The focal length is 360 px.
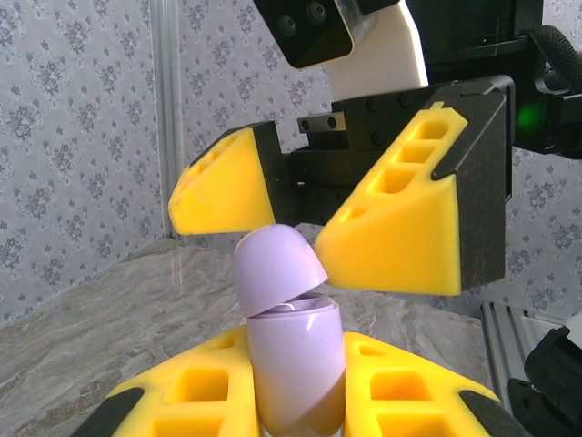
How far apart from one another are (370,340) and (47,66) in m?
0.69

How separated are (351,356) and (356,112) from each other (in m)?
0.12

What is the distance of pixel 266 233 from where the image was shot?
81mm

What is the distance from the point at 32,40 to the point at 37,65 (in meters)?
0.03

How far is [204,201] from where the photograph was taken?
0.565 ft

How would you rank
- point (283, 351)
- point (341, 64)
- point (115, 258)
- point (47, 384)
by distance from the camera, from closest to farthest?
point (283, 351) < point (341, 64) < point (47, 384) < point (115, 258)

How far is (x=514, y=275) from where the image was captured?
67.2cm

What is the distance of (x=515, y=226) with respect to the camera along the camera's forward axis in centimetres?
64.5

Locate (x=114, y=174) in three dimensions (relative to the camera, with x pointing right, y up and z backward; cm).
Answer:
(-36.9, 9.1, -72.2)

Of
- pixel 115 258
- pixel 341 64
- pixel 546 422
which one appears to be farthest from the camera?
pixel 115 258

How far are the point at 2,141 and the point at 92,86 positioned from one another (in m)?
0.19

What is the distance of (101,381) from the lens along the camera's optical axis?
0.46 meters

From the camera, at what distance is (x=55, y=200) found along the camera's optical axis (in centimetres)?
61.6

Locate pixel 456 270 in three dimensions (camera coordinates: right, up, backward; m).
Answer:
(0.042, -0.014, -0.094)

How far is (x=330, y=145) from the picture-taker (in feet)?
0.65

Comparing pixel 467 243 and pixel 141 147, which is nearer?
pixel 467 243

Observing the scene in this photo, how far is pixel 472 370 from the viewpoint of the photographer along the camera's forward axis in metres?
0.53

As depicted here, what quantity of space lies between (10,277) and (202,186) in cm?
58.2

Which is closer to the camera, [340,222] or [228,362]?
[228,362]

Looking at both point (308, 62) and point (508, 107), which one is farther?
point (308, 62)

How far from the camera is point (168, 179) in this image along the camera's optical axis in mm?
864

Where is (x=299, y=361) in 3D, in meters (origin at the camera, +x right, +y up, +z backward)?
(0.001, -0.027, -0.066)

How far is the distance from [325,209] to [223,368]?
14.0 cm
